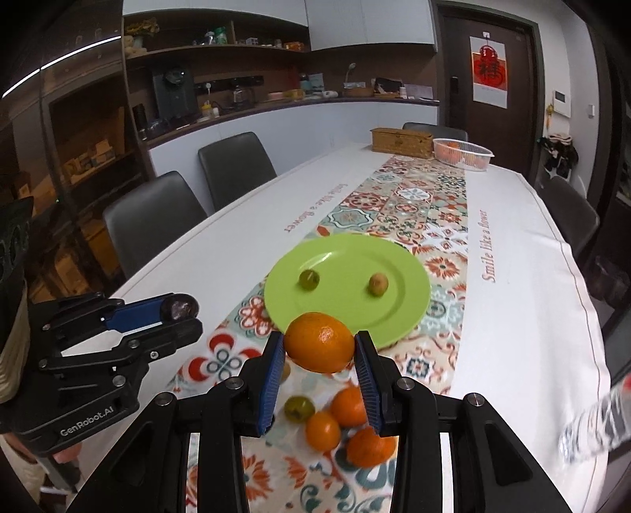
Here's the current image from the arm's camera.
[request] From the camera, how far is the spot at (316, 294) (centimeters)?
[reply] Looks like 32.6 centimeters.
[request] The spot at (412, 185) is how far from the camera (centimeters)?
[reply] Depth: 60.6 centimeters.
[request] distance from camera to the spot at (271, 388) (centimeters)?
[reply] Around 8.3 centimeters.
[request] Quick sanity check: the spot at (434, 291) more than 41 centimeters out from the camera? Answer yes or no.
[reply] No
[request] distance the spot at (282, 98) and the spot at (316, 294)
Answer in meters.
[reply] ~1.820 meters
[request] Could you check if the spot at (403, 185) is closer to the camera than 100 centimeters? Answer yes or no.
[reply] Yes
